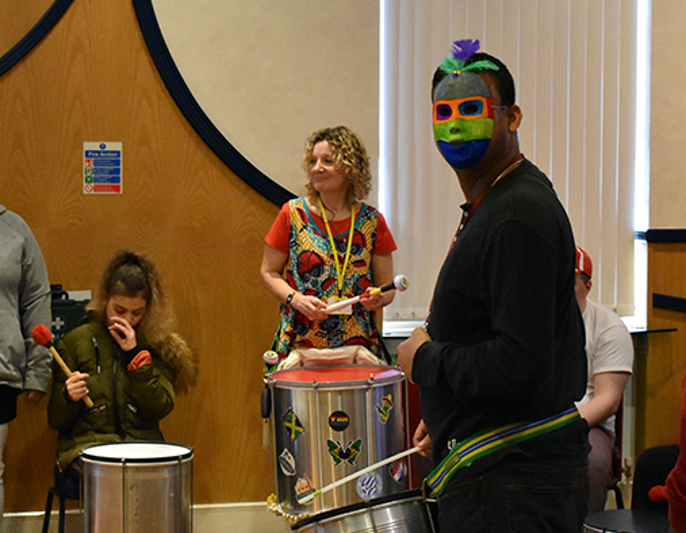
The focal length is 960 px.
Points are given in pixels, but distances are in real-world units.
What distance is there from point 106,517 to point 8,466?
131cm

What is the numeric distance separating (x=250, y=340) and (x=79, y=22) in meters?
1.67

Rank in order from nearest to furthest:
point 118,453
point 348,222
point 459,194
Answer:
1. point 118,453
2. point 348,222
3. point 459,194

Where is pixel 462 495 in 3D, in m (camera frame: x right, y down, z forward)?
(0.23, 0.44, 1.84)

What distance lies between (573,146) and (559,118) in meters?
0.16

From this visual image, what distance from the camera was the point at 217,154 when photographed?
4477 millimetres

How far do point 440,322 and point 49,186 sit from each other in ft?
9.60

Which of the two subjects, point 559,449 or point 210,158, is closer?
point 559,449

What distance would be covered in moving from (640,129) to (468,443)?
348 cm

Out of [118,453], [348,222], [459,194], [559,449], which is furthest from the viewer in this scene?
[459,194]

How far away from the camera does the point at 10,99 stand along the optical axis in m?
4.30

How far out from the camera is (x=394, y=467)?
3371 millimetres

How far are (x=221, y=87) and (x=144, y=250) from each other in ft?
2.79

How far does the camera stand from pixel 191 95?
4453 millimetres

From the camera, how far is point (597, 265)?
4.88 meters

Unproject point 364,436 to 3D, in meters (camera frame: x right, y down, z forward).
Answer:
(0.07, 0.59, 3.33)

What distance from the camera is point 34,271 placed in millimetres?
3977

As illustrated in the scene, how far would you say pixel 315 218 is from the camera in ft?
12.9

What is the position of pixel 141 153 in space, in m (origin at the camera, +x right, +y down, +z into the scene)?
(-0.94, -0.52, 4.43)

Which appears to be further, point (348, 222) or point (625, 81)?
point (625, 81)

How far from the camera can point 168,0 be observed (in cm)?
443

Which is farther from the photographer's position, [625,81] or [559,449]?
[625,81]

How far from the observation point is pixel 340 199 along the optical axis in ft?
13.0
